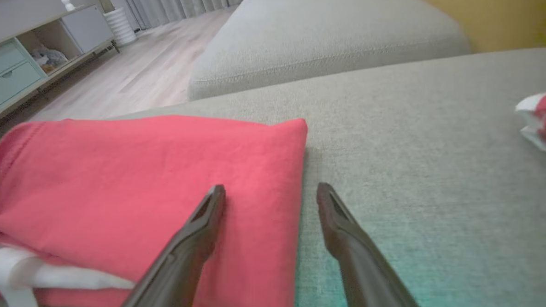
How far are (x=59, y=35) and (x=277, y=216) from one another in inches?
112.87

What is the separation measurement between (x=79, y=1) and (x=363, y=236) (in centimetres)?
359.9

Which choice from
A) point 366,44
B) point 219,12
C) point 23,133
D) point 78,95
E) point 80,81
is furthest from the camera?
point 219,12

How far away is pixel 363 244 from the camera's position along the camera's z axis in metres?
0.07

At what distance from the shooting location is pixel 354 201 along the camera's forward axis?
125 mm

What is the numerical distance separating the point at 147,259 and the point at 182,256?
0.04m

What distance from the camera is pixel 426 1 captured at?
562 mm

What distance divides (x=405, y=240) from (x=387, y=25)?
43.5 cm

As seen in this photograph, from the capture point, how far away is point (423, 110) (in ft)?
0.58

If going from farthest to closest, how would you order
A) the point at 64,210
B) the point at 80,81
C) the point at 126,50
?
the point at 126,50, the point at 80,81, the point at 64,210

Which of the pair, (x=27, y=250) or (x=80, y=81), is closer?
(x=27, y=250)

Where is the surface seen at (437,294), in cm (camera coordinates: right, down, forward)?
(6.7, 5.7, 8.6)

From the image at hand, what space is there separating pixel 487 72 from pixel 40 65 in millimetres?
2732

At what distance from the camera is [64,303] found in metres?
0.10

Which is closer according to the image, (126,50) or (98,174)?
(98,174)

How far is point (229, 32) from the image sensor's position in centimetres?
58.0

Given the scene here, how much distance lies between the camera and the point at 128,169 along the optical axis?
129 millimetres

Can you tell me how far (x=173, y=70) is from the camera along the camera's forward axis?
1.64 m

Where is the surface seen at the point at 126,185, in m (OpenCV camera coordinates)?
(-0.082, 0.018, 0.123)

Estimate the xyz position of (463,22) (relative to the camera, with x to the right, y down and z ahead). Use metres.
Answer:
(0.360, -0.247, 0.438)

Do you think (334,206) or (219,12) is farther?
(219,12)

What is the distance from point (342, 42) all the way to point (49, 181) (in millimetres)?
440

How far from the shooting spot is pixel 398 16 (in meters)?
0.44
